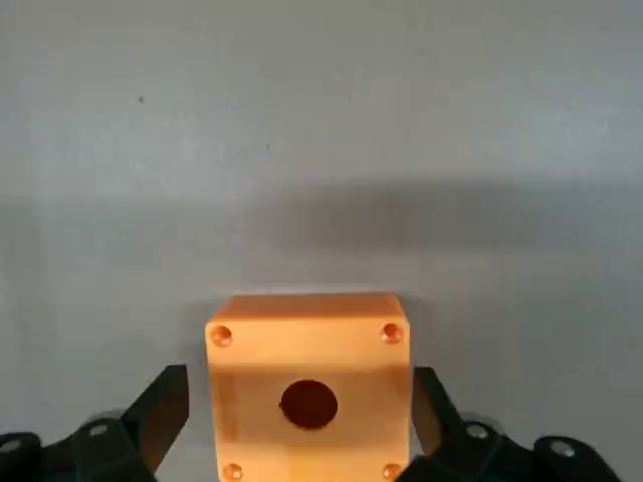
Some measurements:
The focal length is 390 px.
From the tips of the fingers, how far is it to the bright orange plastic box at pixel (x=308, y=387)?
0.6 centimeters
